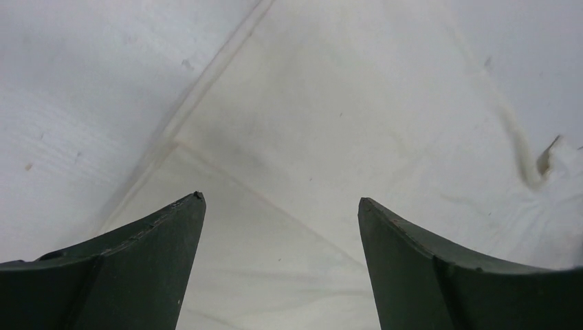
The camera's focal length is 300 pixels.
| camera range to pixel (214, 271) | 269 millimetres |
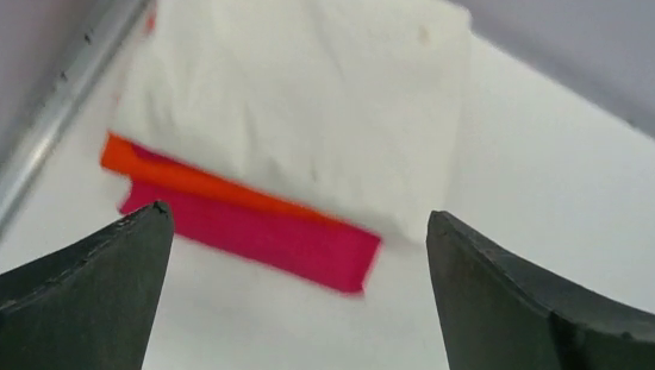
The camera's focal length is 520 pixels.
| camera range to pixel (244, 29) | 408 millimetres |
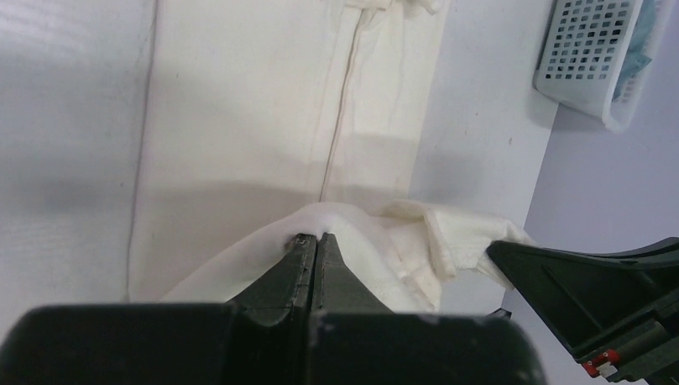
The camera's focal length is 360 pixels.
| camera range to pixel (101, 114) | 172 millimetres |
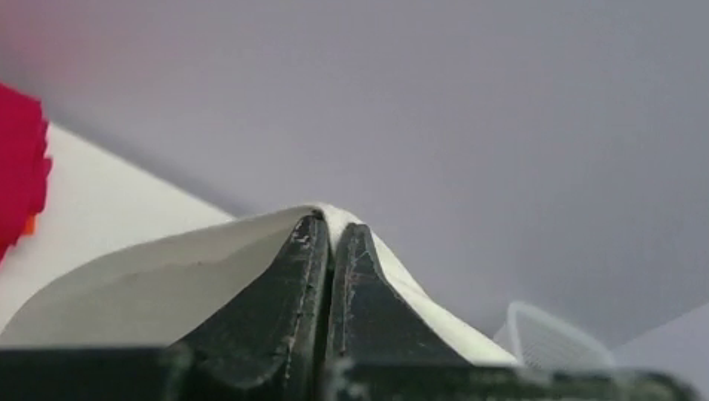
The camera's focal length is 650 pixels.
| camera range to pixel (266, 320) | 89 millimetres |
